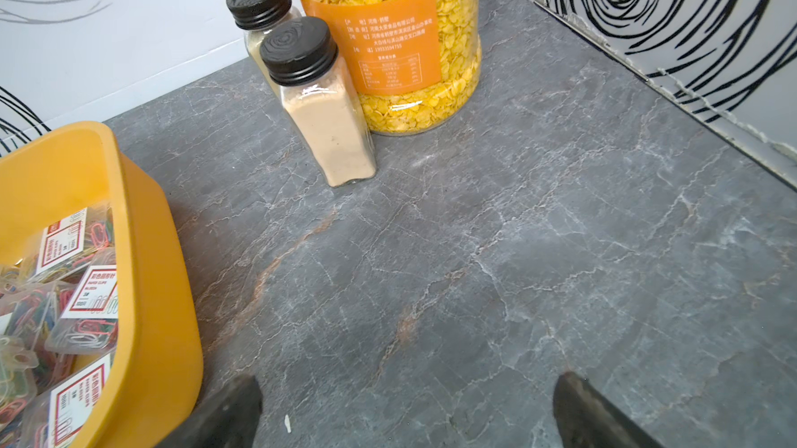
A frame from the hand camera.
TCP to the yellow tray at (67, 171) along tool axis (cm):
16.7
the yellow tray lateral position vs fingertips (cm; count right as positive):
-27.6
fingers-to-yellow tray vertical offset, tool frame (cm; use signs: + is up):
1.0
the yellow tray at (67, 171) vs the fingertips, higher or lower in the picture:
higher
